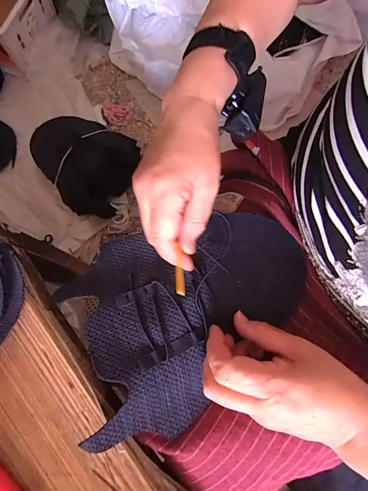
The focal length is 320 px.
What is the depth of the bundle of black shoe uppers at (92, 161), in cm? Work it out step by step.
Opposite edges: (30, 139), (130, 186)
Actual size ~ 27.4 cm
Size in pixels = sqrt((130 - 30)**2 + (186 - 139)**2) = 110 px
Distance = focal length * actual size / size in pixels = 320 * 27.4 / 110 = 79.7 cm
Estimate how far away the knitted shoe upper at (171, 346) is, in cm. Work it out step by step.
Opposite edges: (55, 301), (304, 256)
Actual size ~ 24.2 cm
Size in pixels = sqrt((304 - 55)**2 + (301 - 256)**2) = 253 px
Distance = focal length * actual size / size in pixels = 320 * 24.2 / 253 = 30.6 cm
